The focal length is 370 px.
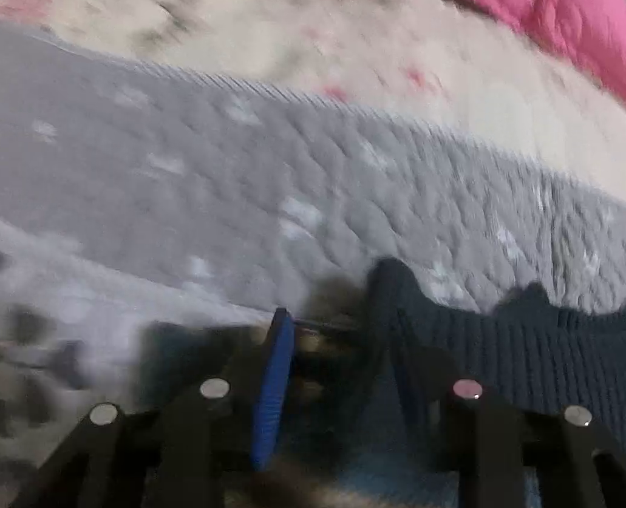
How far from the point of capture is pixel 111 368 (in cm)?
13.7

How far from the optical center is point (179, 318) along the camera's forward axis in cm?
15.7

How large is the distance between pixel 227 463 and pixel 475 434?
5.5 cm

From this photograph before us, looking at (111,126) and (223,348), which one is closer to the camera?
(223,348)

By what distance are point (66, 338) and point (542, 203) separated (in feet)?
0.980

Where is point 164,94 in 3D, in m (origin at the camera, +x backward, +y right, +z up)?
(-0.208, -0.096, 0.099)

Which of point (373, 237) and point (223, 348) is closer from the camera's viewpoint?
point (223, 348)

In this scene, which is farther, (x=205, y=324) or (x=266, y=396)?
(x=205, y=324)

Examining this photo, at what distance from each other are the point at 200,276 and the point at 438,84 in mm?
231

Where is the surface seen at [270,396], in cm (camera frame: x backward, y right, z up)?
(-9.0, -1.1, -3.6)

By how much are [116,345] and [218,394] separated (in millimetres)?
84

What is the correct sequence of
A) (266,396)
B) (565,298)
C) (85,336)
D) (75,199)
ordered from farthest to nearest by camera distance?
(565,298), (75,199), (85,336), (266,396)

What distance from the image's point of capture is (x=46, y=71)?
0.597 ft

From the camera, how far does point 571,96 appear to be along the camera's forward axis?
0.380 meters

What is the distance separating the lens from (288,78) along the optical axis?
0.235 meters

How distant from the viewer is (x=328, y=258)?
0.185 metres

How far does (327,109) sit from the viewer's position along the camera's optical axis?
0.744 feet

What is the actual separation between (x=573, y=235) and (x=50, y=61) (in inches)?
15.64

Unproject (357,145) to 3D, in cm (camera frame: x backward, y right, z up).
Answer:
(-21.7, 2.7, 6.5)

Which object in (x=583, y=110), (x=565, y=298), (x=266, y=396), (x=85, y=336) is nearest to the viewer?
(x=266, y=396)

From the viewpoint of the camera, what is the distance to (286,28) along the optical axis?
0.269m

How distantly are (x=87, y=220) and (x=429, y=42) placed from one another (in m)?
0.318

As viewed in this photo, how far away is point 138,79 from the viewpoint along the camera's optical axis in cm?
20.6
